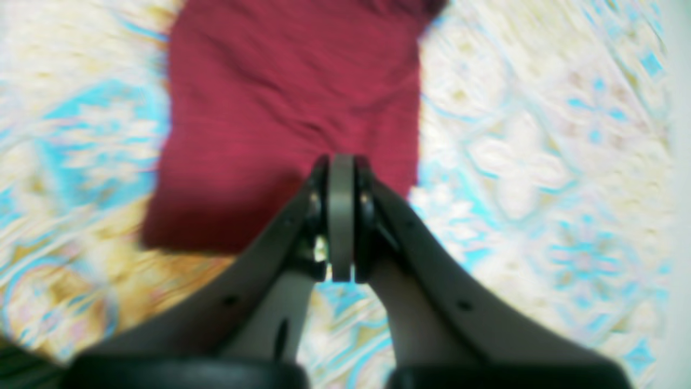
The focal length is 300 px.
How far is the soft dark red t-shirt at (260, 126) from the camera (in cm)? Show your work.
True span ≈ 18.4 cm
Opposite edges: (171, 126), (417, 126)
Span in the image = 417 - 171 = 246 px
Depth = focal length * true span / span in the image = 300 * 18.4 / 246 = 22.4 cm
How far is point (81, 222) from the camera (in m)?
0.204
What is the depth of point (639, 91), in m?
0.254
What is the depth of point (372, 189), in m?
0.097
